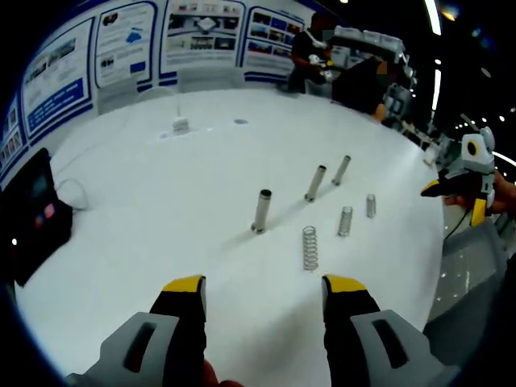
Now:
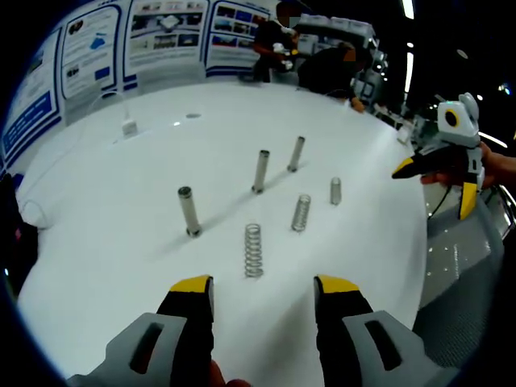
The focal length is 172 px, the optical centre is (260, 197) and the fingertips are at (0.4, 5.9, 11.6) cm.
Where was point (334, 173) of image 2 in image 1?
[370, 190]
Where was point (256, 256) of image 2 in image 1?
[312, 253]
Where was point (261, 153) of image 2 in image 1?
[319, 168]
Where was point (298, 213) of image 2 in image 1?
[343, 221]
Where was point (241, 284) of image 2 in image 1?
[297, 275]
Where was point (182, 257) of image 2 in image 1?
[246, 252]
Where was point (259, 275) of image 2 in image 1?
[314, 268]
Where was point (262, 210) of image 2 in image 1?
[313, 216]
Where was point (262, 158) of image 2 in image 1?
[319, 172]
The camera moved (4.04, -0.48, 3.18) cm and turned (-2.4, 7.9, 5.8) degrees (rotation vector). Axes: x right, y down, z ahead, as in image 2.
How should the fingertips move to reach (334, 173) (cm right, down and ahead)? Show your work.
Same point in image 1: (370, 190)
Lens distortion: too large to triangulate
Depth by eye ≈ 28.7 cm
Right of the camera ≈ 13.4 cm
Down from the camera ≈ -4.3 cm
From the fingertips = (right, down, depth) − fingertips = (13.4, -4.3, 28.7) − (0.4, 5.9, 11.6) = (13.0, -10.2, 17.1) cm
Between the fingers? no
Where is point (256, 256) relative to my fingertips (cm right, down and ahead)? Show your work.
Same point in image 1: (312, 253)
Lens distortion: too large to triangulate
Depth by eye ≈ 15.6 cm
Right of the camera ≈ -0.5 cm
Down from the camera ≈ 5.6 cm
From the fingertips = (right, down, depth) − fingertips = (-0.5, 5.6, 15.6) − (0.4, 5.9, 11.6) = (-0.9, -0.3, 4.0) cm
Between the fingers? no
